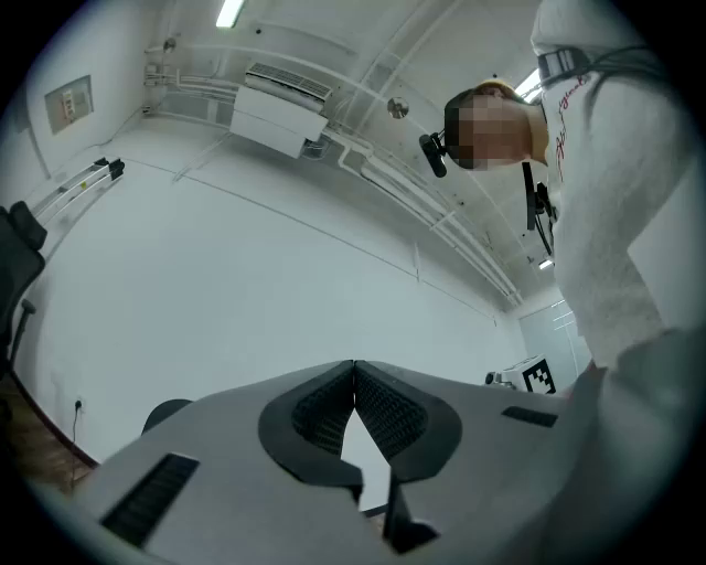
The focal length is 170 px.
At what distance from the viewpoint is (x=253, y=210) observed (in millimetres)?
1160

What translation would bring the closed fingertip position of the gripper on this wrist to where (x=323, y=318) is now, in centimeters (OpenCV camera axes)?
(-20.2, 19.8, 97.3)

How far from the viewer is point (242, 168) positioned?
50.37 inches

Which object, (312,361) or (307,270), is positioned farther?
(307,270)

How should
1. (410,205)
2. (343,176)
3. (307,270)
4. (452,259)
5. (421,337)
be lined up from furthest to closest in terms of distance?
(452,259) → (343,176) → (410,205) → (421,337) → (307,270)

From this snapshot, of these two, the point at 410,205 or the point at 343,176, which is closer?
the point at 410,205

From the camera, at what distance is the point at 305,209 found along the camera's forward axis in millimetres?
1444

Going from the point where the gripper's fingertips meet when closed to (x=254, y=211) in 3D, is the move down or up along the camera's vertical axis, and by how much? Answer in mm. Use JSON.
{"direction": "up", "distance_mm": 608}

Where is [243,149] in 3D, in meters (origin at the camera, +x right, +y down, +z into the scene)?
(-1.247, -1.496, 1.396)

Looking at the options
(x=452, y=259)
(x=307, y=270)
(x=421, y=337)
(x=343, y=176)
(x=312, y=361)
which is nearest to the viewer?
(x=312, y=361)

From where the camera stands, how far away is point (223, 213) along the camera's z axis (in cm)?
101.3

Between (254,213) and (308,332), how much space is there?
1.006 meters

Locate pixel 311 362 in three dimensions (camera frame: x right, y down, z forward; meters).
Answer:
(-0.245, 0.487, 0.916)

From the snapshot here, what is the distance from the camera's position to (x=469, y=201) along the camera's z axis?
2.408 m

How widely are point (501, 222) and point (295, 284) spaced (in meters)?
3.781

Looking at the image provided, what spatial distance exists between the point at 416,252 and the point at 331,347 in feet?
5.333

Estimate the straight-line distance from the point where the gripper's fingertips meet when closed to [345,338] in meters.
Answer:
1.044

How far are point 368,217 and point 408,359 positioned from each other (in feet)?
5.114

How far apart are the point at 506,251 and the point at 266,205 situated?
4654mm

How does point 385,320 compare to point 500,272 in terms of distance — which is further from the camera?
point 500,272

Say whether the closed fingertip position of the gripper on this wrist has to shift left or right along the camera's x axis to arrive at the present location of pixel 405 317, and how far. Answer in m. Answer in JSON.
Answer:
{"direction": "right", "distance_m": 0.474}

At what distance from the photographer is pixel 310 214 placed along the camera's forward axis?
1.445 meters

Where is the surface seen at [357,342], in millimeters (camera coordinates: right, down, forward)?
(35, 436, 1128)

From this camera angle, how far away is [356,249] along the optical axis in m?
1.542

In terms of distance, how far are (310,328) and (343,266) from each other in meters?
0.584

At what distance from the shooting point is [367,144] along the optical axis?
1.459m

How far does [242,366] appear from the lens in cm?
72.0
